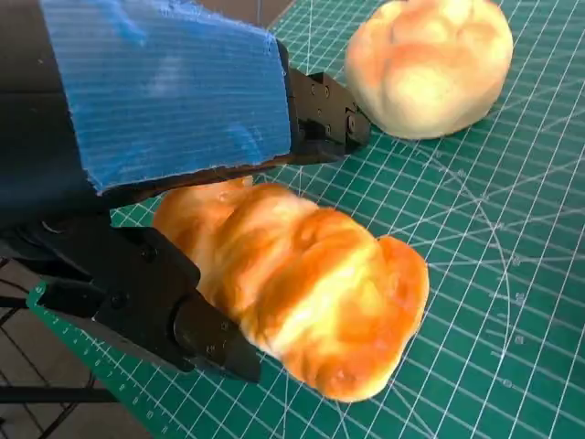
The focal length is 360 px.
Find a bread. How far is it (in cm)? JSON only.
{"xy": [327, 296], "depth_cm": 12.3}
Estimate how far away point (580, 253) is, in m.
0.14
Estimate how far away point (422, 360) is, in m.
0.13
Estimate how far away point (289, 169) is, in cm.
19.6
